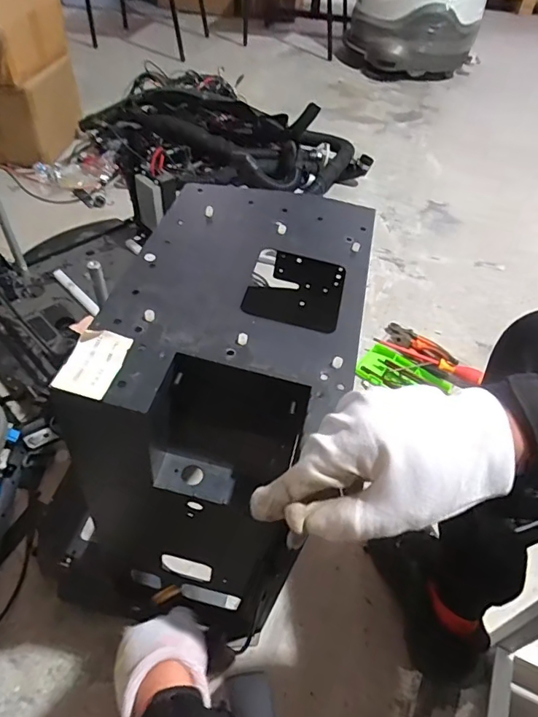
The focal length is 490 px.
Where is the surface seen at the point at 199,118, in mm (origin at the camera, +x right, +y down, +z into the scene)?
(-221, -762, 1547)

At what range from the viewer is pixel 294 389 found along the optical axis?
40.0cm

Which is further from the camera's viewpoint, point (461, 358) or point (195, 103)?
point (195, 103)

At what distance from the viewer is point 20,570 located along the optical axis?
745 mm

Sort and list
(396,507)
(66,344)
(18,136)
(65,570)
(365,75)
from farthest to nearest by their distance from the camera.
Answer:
1. (365,75)
2. (18,136)
3. (66,344)
4. (65,570)
5. (396,507)

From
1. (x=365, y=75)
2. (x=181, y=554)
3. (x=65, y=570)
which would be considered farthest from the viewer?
(x=365, y=75)

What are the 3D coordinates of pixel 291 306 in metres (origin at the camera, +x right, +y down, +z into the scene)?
(0.034, -0.077, 0.718)

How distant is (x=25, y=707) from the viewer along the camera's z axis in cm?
63.7

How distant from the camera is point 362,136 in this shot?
178.7cm

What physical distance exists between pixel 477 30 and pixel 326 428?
2572 millimetres

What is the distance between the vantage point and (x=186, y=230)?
0.512 metres

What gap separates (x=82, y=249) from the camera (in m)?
1.111

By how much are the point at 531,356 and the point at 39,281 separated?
945 millimetres

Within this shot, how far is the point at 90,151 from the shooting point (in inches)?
61.21

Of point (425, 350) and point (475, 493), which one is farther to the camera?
point (425, 350)

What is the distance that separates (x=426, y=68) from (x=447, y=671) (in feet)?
7.496

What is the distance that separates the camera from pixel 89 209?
1394 millimetres

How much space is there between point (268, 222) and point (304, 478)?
34.2 centimetres

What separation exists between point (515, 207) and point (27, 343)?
143.4 cm

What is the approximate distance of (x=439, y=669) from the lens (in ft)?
2.117

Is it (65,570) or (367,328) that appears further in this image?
(367,328)

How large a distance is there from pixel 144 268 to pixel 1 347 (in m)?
0.587

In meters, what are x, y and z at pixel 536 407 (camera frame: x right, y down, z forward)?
(0.149, 0.027, 0.272)
